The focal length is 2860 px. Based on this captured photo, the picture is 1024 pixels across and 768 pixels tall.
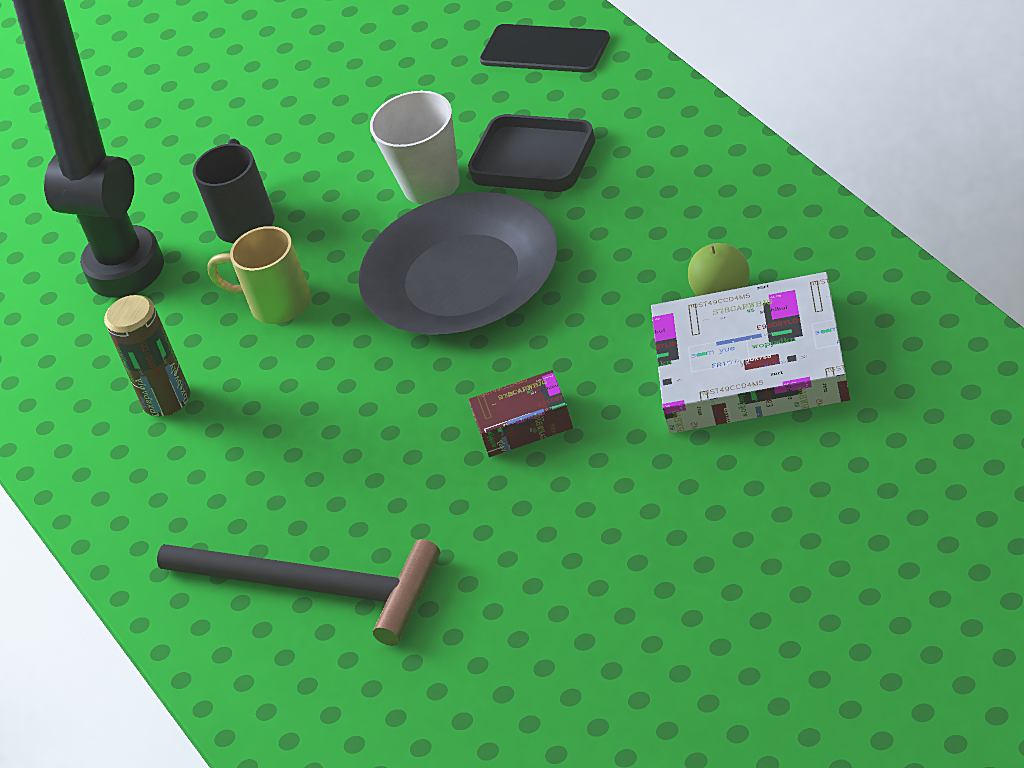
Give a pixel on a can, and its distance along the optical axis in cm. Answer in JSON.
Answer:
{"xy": [147, 355], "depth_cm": 291.5}

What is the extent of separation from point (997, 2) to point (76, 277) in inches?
72.60

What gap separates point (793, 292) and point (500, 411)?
1.038 feet

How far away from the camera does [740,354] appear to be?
2.81 m

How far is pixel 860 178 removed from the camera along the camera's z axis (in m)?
4.24

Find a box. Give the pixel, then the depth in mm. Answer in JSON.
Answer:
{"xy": [748, 353], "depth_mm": 2808}

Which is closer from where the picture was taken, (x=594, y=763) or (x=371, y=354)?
(x=594, y=763)

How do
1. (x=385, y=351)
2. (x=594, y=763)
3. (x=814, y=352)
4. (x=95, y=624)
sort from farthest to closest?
(x=95, y=624) → (x=385, y=351) → (x=814, y=352) → (x=594, y=763)

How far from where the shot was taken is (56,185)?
304.5 centimetres

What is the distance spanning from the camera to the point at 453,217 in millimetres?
3083

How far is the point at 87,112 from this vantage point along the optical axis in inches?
118.11

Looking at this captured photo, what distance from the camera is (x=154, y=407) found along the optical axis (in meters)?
2.97

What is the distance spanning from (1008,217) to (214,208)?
1.44 m

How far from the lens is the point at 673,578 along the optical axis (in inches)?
105.40

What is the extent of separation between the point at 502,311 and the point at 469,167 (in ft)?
0.79

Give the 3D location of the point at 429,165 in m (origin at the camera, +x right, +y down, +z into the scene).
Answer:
(-0.089, -0.235, 3.079)

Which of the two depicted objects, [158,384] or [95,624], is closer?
[158,384]

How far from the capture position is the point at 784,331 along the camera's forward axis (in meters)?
2.82

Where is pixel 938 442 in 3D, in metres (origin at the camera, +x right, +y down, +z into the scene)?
(0.406, 0.056, 2.724)
